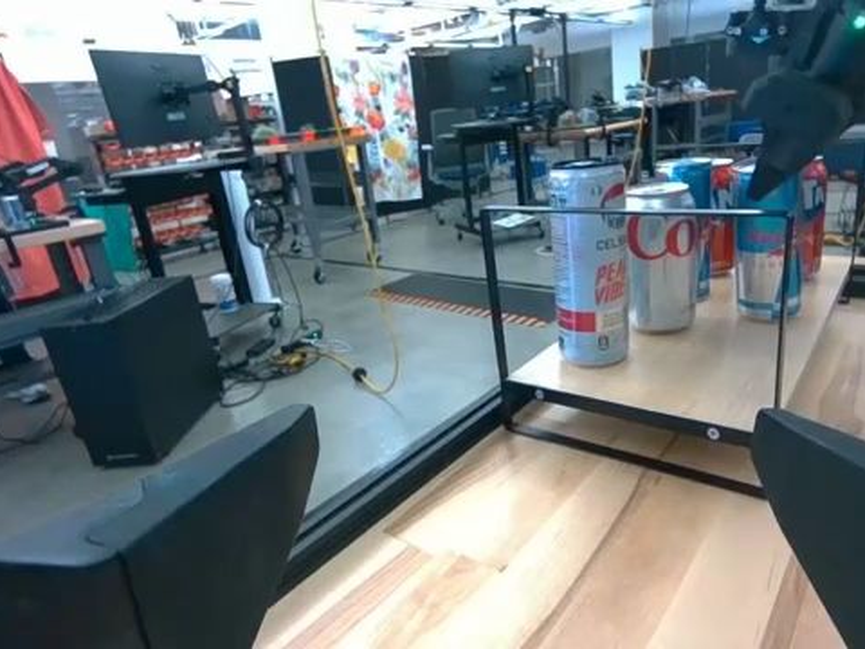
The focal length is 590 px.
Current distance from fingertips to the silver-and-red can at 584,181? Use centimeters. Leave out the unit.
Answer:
35.4
